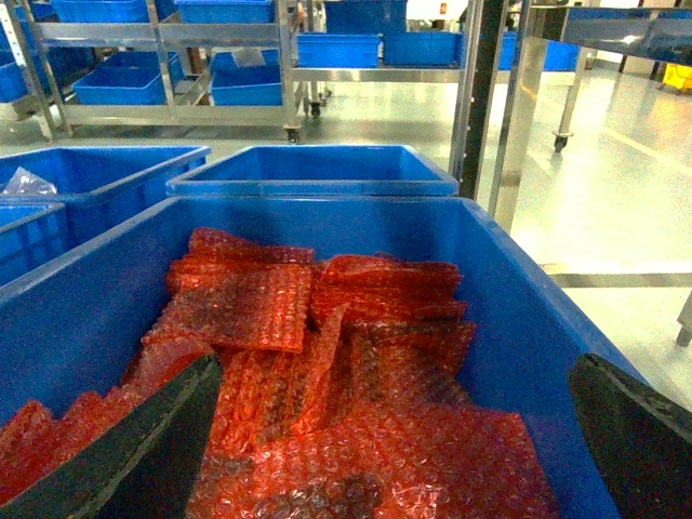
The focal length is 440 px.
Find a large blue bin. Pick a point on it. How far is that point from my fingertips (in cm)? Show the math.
Where the fingertips would meet: pixel (392, 367), depth ≈ 10.1 cm
Large blue bin: pixel (263, 170), depth ≈ 93.9 cm
Ahead = object depth − fingertip depth = 93.9 − 10.1 = 83.8 cm
Right of the fingertips ≈ -20.4 cm
Down from the fingertips ≈ -23.8 cm
Straight-line distance = √(ahead² + right² + down²) = √(83.8² + (-20.4)² + (-23.8)²) = 89.5 cm
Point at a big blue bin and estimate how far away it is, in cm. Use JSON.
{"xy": [100, 170], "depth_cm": 94.0}
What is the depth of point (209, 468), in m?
0.237
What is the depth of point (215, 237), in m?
0.474
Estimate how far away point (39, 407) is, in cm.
26.2
